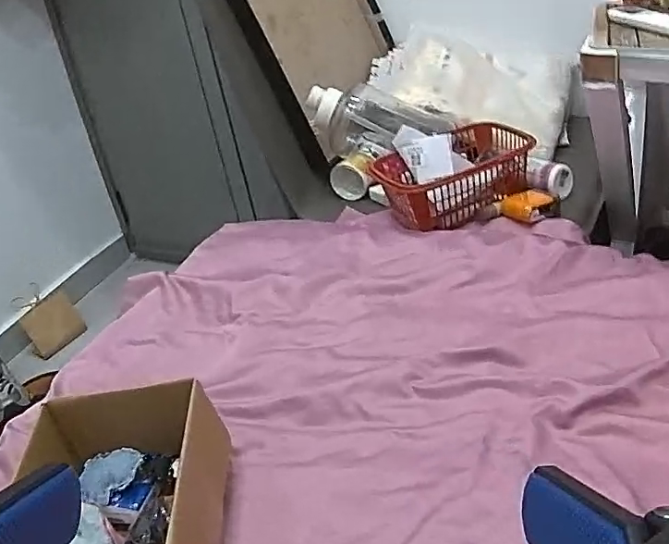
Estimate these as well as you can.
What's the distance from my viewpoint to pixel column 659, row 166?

about 109.1 cm

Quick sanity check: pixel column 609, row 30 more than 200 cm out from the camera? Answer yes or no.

no

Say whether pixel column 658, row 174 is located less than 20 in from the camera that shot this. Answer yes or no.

no

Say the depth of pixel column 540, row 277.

about 69.5 cm

